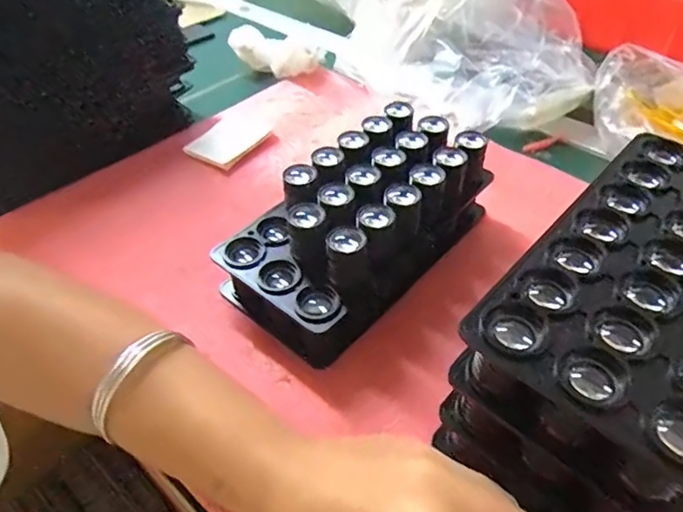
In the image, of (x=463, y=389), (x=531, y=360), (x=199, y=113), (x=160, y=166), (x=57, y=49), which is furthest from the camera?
(x=199, y=113)

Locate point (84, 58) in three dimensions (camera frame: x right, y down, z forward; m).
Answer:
(-0.211, -0.163, 0.425)

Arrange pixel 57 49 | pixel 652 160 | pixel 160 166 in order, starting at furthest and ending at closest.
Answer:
pixel 160 166, pixel 57 49, pixel 652 160

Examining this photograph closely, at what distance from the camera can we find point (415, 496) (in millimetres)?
205

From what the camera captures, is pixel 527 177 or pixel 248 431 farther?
pixel 527 177

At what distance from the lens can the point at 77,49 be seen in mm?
410

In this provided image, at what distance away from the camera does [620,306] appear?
21.4 centimetres

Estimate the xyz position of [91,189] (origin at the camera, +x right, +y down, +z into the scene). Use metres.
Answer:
(-0.210, -0.056, 0.434)

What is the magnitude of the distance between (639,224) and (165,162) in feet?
1.204

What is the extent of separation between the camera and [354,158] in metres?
0.351

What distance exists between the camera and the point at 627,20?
2.074ft

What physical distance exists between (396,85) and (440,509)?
0.410m

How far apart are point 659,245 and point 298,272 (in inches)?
7.55

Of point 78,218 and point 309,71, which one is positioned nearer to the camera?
point 78,218

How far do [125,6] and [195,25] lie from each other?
0.240 m

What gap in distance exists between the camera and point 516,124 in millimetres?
491

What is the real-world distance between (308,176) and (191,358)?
0.136 metres

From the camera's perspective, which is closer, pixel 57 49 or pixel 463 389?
pixel 463 389

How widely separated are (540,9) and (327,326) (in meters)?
0.398

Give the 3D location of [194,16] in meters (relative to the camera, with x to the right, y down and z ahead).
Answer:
(-0.192, -0.313, 0.674)

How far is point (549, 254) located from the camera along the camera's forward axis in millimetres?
236

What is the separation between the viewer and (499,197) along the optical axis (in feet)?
1.412

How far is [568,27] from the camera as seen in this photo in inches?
19.53
